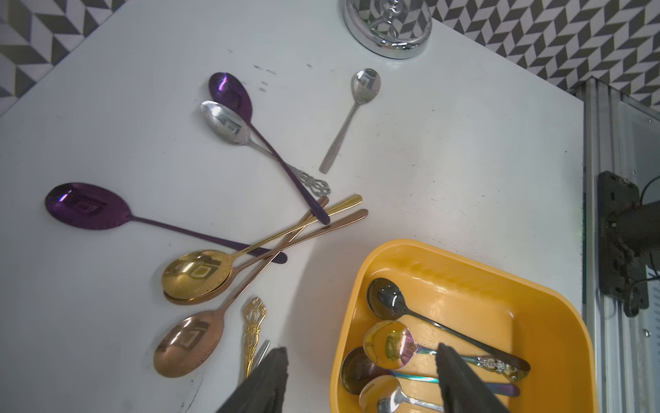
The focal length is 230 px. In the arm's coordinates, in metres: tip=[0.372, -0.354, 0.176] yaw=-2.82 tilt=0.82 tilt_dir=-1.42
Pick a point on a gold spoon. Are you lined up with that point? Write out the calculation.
Gold spoon: pixel (194, 273)
Spot straight below the gripper: (320, 323)
Gap right in the picture ≈ -0.120 m
Gap up in the picture ≈ 0.043 m
Picture right, in the arm's axes = (cos(yaw), sin(yaw)) = (cos(-2.82), sin(-2.82)) = (-0.949, -0.316)
Picture up, in the arm's axes = (-sin(yaw), cos(yaw)) = (0.316, -0.949)
Move = gap right · picture right + gap up · picture up = -0.120 · (-0.949, -0.316) + 0.043 · (0.316, -0.949) = (0.127, -0.003) m
Target = tip + move = (0.372, -0.354) + (0.127, -0.003) = (0.499, -0.357) m
Distance to move = √(0.127² + (-0.003)²) = 0.127 m
Lined up (within 0.02 m)? 0.127 ≥ 0.02, so no
